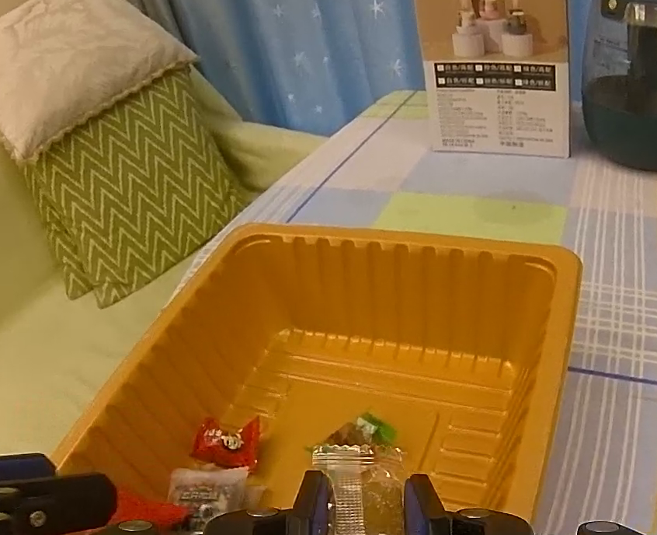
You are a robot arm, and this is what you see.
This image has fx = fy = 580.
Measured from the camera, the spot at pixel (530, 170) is 49.2 centimetres away.
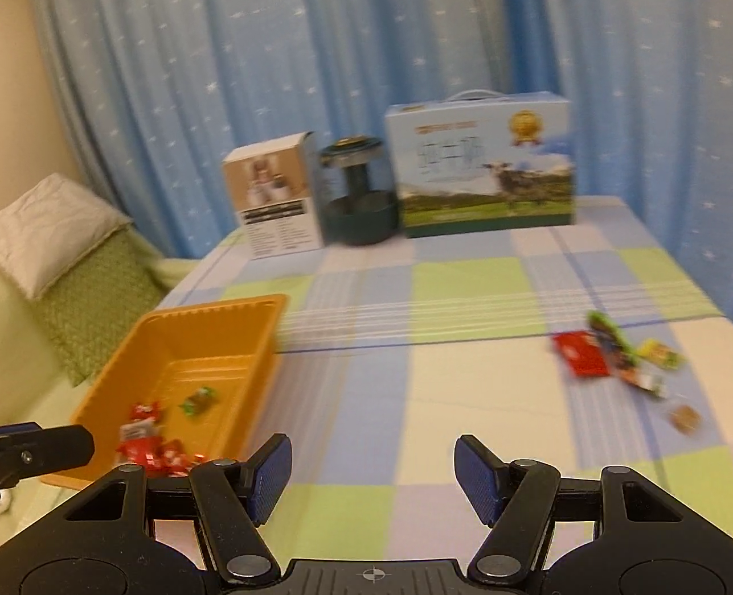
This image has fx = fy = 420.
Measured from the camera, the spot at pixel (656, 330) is 38.3 centimetres away.
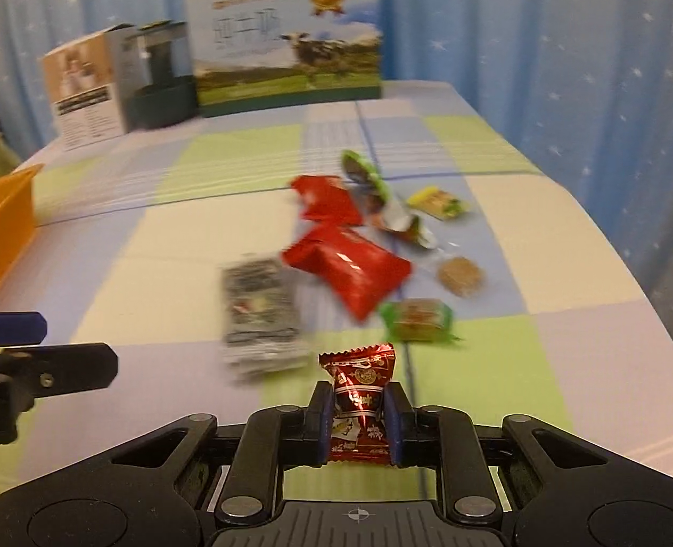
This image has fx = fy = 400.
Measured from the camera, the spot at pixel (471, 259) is 25.4 centimetres away.
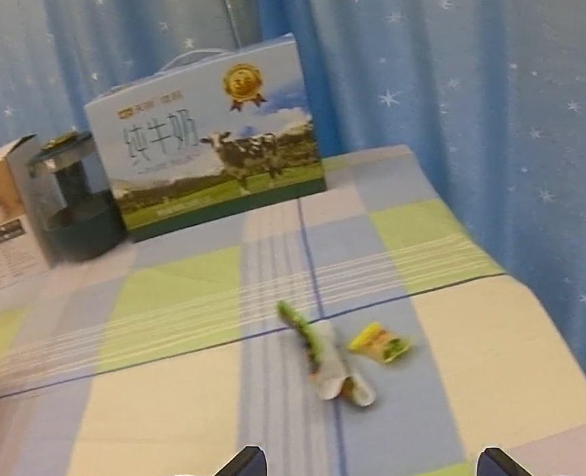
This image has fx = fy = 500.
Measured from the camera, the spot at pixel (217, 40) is 72.0 centimetres away.
